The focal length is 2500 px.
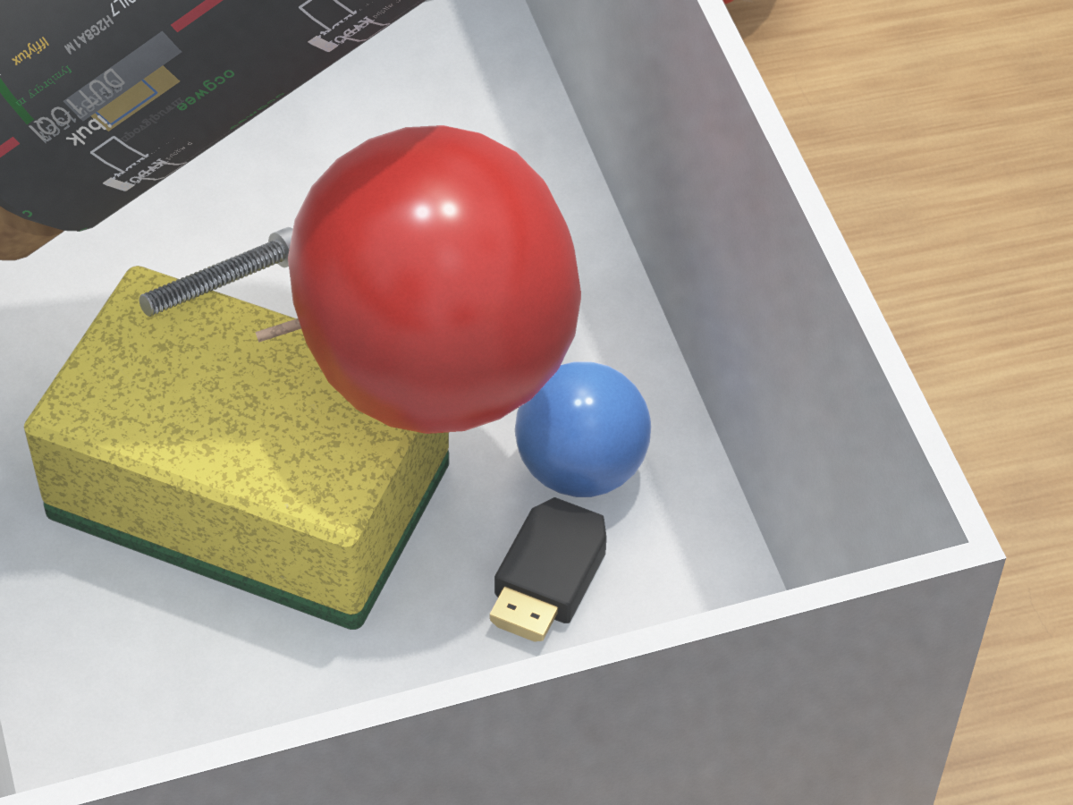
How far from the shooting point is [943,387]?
65.2 centimetres

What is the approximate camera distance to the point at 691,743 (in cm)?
49.6

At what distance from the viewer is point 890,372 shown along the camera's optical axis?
50.3 centimetres

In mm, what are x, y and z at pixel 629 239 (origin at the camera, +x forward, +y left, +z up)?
(677, -25, 44)

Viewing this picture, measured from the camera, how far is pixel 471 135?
1.840 ft

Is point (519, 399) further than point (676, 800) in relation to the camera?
Yes

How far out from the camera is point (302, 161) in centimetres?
69.3

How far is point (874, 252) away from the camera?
0.679 m

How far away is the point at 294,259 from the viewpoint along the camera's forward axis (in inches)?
21.98

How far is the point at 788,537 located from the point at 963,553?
123 millimetres

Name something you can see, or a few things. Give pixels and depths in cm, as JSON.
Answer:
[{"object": "sponge", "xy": [229, 454], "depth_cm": 58.4}, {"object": "plug", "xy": [548, 568], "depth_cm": 60.2}]

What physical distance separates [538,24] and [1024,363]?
0.175 meters

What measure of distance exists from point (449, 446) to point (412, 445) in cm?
4.4

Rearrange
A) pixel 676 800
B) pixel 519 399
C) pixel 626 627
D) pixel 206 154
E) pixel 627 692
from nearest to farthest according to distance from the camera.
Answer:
pixel 627 692
pixel 676 800
pixel 519 399
pixel 626 627
pixel 206 154

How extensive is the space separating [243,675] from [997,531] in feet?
0.624

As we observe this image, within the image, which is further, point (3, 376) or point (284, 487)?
point (3, 376)

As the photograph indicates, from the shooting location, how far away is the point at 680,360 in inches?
25.68

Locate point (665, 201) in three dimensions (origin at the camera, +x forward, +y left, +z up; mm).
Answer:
(634, -33, 51)
